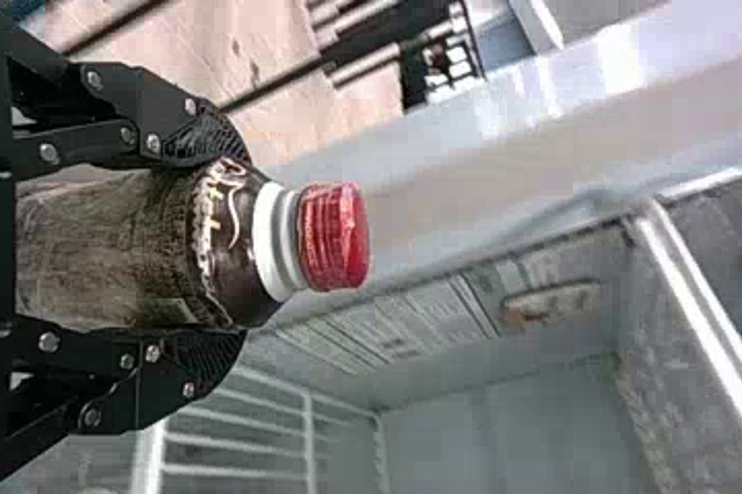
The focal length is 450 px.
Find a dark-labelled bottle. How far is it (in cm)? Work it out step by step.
Location: (153, 250)
Endpoints: (192, 171), (192, 324)
Size in the image = 324 - 171 = 153 px
Real size ≈ 4.7 cm
Depth = focal length × real size / size in the image = 450 × 4.7 / 153 = 13.8 cm
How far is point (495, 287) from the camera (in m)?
0.30
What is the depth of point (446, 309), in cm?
32.3
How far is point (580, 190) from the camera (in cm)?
22.3
